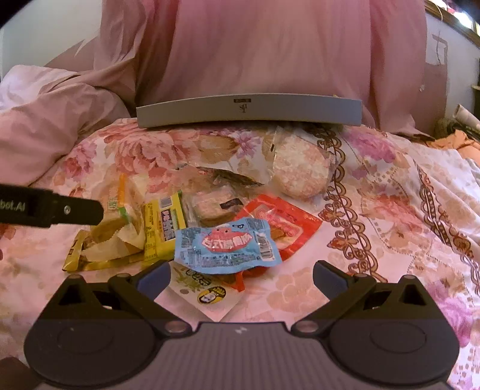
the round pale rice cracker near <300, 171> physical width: 0.073m.
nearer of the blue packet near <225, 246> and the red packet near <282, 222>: The blue packet.
